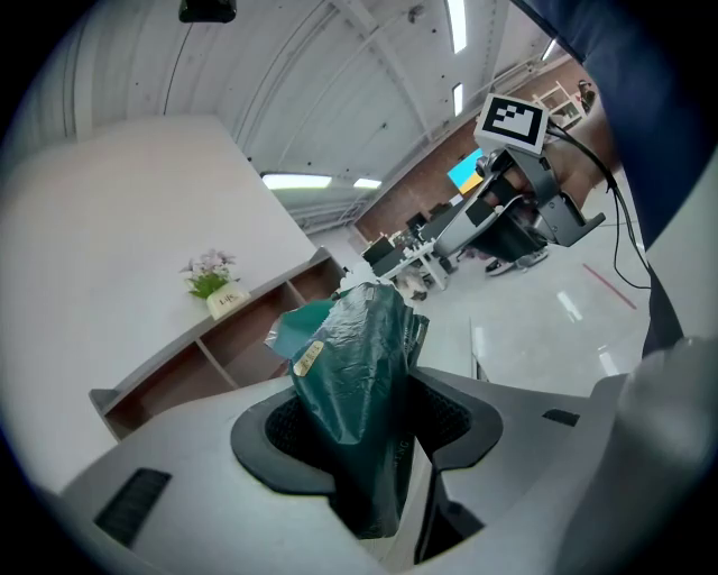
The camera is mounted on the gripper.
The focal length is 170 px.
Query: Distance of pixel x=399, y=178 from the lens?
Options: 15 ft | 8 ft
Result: 15 ft
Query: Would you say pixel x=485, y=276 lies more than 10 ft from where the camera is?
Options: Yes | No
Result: No
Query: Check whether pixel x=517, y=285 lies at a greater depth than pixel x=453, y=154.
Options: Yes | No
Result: No
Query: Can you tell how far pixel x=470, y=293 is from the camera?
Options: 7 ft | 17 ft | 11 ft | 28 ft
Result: 7 ft
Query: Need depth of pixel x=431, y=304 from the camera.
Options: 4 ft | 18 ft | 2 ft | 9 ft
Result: 9 ft
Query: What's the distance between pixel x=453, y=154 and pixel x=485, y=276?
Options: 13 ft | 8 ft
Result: 13 ft
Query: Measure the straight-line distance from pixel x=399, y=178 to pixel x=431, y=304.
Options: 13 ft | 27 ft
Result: 13 ft
